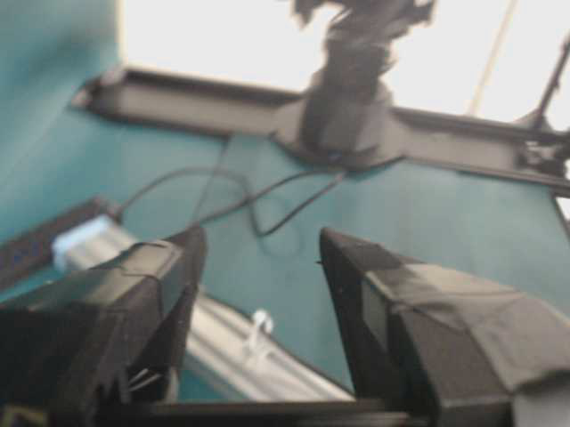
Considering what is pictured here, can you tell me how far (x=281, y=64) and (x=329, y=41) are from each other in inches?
18.17

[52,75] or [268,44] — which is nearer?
[52,75]

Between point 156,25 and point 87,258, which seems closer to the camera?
point 87,258

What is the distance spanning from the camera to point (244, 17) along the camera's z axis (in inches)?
45.62

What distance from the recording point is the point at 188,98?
2.980ft

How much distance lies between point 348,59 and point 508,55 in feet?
2.04

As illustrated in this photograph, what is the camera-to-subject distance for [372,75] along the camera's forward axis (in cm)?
73.4

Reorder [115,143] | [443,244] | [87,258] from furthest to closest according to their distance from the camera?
[115,143]
[443,244]
[87,258]

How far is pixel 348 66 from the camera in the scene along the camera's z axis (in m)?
0.73

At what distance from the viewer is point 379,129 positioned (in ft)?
2.63

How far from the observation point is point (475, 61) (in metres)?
1.21

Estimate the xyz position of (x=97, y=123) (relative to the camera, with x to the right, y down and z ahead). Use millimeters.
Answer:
(-270, -118, 837)

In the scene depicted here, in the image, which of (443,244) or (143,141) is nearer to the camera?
(443,244)

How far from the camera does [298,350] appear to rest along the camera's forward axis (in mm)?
526

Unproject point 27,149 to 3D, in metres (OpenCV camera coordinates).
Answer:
(-0.338, -0.071, 0.756)

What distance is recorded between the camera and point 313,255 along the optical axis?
63.0 cm

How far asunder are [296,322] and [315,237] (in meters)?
0.13

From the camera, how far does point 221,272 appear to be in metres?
0.59

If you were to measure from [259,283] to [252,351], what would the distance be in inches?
4.61

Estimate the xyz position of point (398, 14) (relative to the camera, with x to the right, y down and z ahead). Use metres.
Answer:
(0.140, -0.226, 0.685)

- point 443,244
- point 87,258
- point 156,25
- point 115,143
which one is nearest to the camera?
point 87,258

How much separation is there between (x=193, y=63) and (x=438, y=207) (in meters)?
0.66

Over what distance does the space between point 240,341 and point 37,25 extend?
20.44 inches
